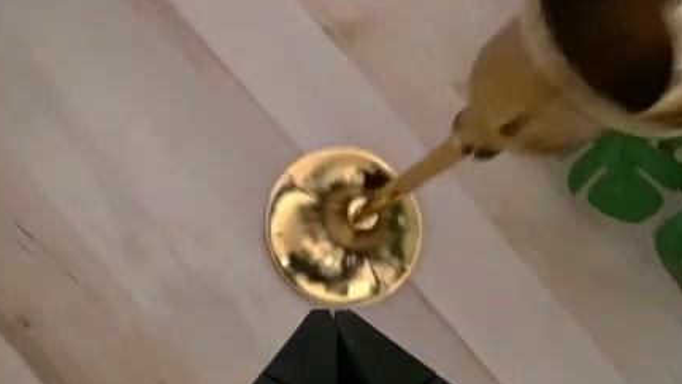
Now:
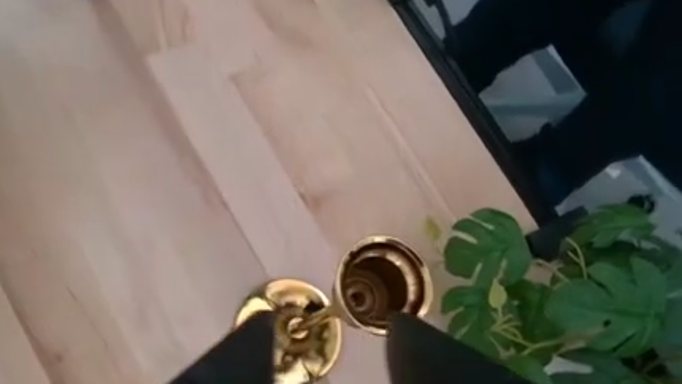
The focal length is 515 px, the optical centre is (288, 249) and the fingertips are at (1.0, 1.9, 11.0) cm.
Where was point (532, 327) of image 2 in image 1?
out of view
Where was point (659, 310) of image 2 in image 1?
out of view
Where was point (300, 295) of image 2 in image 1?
[348, 169]
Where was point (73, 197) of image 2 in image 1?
out of view
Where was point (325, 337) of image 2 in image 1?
[401, 224]
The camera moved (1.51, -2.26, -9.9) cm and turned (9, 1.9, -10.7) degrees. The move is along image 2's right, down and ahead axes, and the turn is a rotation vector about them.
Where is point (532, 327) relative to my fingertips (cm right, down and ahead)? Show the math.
Match in image 1: out of view, so can't triangulate
Depth ≈ 28.6 cm
Right of the camera = (x - centre x) × depth / focal length = (532 - 288) × 28.6 / 515 = 13.6 cm
Down from the camera = (y - centre y) × depth / focal length = (327 - 249) × 28.6 / 515 = 4.3 cm
Offset = (right, down, depth) - fingertips = (13.6, 4.3, 28.6) - (1.0, 1.9, 11.0) = (12.6, 2.4, 17.6) cm
Would closing now pinch that exact spot? no
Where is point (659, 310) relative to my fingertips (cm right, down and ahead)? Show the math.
Match in image 1: out of view, so can't triangulate
Depth ≈ 25.2 cm
Right of the camera ≈ 18.4 cm
Down from the camera ≈ 3.0 cm
Offset = (right, down, depth) - fingertips = (18.4, 3.0, 25.2) - (1.0, 1.9, 11.0) = (17.4, 1.1, 14.2) cm
Would closing now pinch that exact spot? no
